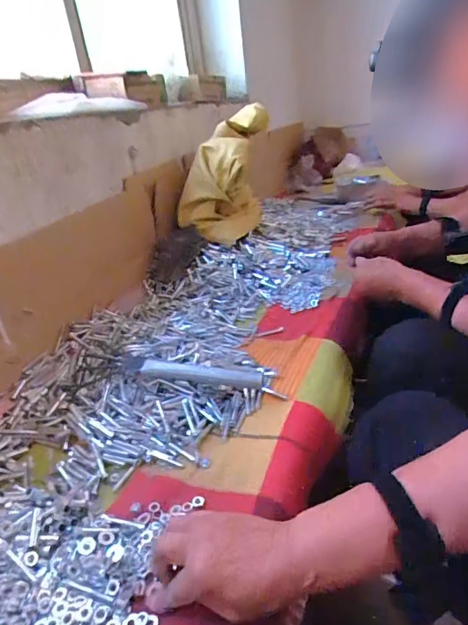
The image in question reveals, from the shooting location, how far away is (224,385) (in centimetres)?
64.8

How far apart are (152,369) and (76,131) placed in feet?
1.702

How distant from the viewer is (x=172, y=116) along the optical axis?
125.5 cm

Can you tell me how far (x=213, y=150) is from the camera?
1087mm

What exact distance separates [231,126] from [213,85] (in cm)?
52.4

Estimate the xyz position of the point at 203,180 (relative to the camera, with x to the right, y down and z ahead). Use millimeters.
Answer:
(-81, -345, 1131)

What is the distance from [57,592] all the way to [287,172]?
6.655 feet

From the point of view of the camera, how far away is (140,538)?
0.456 meters

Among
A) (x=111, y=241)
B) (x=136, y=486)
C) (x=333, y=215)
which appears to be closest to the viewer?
(x=136, y=486)

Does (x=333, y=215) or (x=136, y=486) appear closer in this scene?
(x=136, y=486)

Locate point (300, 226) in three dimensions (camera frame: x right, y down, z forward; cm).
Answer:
(22.8, -29.4, 147.3)

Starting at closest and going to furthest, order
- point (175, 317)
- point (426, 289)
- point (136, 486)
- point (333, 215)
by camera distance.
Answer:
point (136, 486) < point (426, 289) < point (175, 317) < point (333, 215)

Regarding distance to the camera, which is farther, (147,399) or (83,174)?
(83,174)

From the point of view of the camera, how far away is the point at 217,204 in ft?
3.719

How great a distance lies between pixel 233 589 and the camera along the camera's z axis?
34.1 centimetres

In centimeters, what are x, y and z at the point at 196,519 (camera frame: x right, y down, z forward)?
(-3.5, 19.5, 40.7)

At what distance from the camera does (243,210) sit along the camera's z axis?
1.217 m

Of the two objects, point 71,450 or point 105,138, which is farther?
point 105,138

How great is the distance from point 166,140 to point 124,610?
1.217 m

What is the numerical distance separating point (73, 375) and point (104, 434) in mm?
160

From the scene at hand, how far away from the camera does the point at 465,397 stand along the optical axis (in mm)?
601

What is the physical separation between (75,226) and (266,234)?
0.572 m

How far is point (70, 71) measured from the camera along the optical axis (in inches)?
44.82
